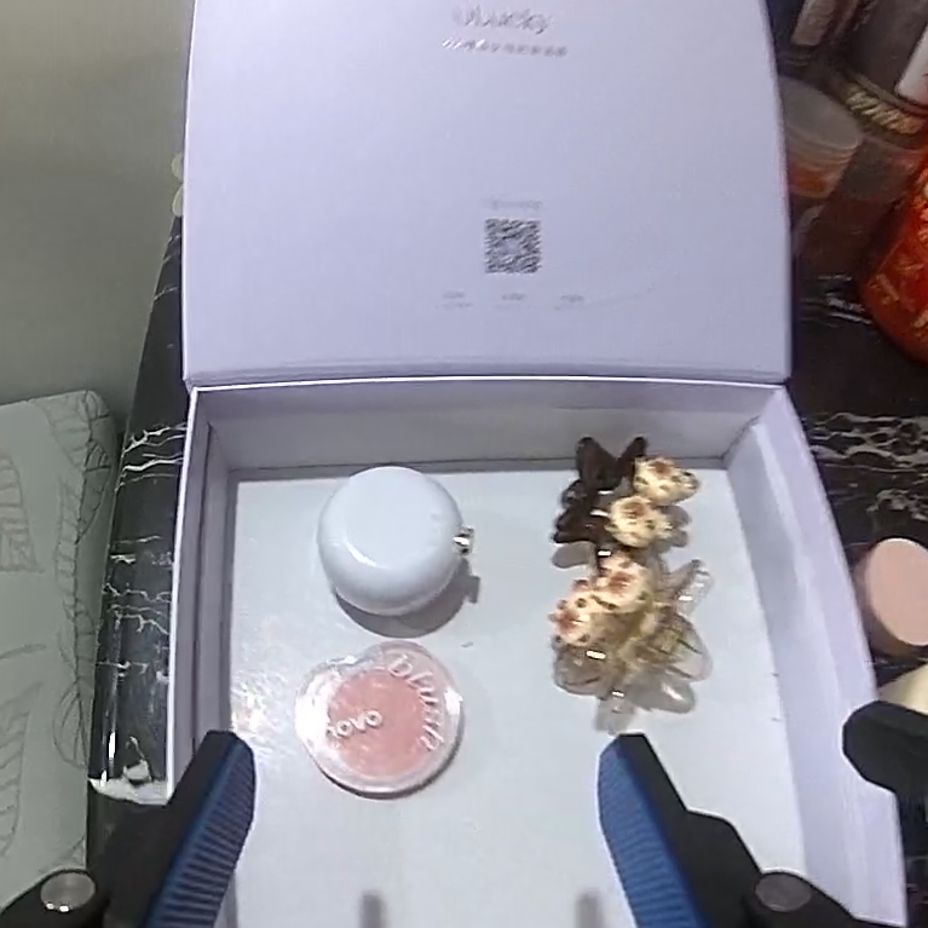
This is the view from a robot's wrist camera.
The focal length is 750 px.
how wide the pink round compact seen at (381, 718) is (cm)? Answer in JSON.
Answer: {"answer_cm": 5.6}
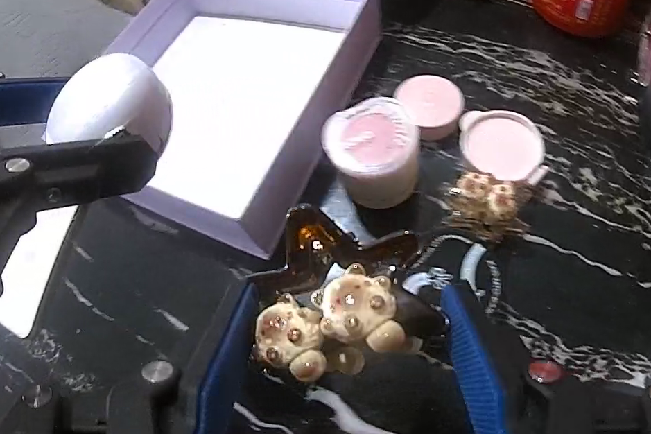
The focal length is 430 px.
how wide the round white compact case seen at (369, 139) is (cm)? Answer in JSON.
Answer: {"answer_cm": 5.3}
